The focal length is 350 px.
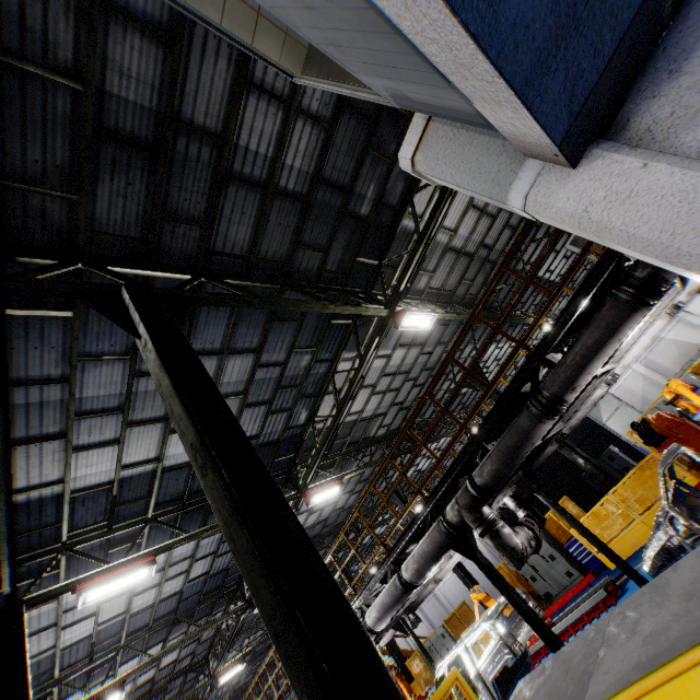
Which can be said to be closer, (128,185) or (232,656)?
(128,185)

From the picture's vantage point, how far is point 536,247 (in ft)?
51.1

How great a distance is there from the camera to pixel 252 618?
21.1m

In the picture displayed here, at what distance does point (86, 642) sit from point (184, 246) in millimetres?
14226

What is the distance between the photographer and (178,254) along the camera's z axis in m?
6.43

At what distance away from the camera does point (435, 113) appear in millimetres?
2758

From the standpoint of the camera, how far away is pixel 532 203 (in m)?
2.67

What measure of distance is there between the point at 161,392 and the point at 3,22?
4.45 meters

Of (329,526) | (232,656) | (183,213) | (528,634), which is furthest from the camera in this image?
(232,656)

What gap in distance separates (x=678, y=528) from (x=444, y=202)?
7.58m

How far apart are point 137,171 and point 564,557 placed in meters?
18.1

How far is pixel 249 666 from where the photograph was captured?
27641 millimetres

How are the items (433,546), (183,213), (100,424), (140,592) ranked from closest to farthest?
1. (183,213)
2. (433,546)
3. (100,424)
4. (140,592)

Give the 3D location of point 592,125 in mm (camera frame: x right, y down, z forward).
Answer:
(1560, -1447, 2254)

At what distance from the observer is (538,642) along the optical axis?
1042 cm

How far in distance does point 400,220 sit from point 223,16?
20.8ft

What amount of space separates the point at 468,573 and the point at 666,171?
18881 mm

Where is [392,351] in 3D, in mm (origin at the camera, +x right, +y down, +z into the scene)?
(1581, 62, 13141)

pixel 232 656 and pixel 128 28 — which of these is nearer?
pixel 128 28

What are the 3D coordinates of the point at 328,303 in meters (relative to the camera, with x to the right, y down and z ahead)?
(-0.49, -1.07, 8.09)

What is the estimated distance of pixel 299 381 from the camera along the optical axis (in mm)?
10742

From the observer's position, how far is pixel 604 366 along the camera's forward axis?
696 cm

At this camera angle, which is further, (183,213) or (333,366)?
(333,366)
